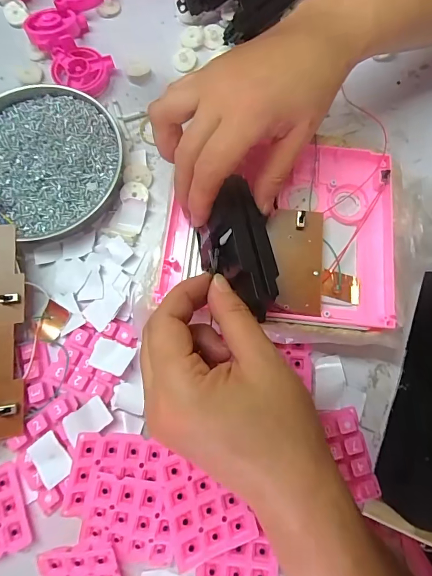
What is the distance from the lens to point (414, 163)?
310mm

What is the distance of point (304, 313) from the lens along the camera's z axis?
25.6 centimetres

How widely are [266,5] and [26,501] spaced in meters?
0.433

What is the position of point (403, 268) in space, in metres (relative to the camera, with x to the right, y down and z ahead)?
(0.136, -0.016, 0.262)

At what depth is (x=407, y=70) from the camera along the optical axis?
324mm

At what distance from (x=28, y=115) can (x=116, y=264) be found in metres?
0.153

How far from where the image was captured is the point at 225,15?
329 millimetres

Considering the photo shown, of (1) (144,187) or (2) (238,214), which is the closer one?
(2) (238,214)

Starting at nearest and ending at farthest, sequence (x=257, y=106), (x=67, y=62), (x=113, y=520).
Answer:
(x=257, y=106), (x=113, y=520), (x=67, y=62)

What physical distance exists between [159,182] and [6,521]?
0.256 metres

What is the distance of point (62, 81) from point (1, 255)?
0.166 m

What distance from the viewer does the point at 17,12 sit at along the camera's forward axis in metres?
0.332

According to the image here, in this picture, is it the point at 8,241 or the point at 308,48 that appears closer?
the point at 308,48

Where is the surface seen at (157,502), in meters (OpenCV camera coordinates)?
(-0.035, 0.130, 0.253)

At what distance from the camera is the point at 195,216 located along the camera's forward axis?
232 millimetres

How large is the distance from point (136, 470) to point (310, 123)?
0.807 feet

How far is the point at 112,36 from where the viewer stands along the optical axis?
336mm

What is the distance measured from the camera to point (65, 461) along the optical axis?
10.43 inches

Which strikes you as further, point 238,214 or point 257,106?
point 238,214

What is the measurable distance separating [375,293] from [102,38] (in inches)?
13.45

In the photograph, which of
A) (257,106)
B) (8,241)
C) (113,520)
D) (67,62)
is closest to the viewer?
(257,106)

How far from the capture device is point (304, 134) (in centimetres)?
21.7

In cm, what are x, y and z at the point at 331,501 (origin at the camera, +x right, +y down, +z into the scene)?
(5.3, 9.5, 18.2)
